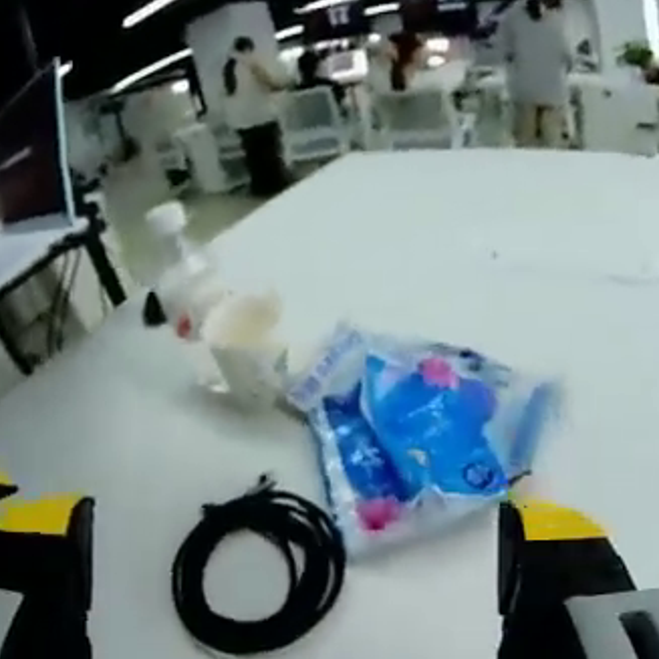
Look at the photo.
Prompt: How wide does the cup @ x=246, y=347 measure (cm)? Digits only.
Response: 5.8

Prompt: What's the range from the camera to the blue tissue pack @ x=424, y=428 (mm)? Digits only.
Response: 262

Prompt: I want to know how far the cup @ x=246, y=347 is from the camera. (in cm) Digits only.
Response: 32.3

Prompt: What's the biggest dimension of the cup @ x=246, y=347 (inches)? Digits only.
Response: 3.7

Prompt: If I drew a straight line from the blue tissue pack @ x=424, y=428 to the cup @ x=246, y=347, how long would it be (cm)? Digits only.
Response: 14.4

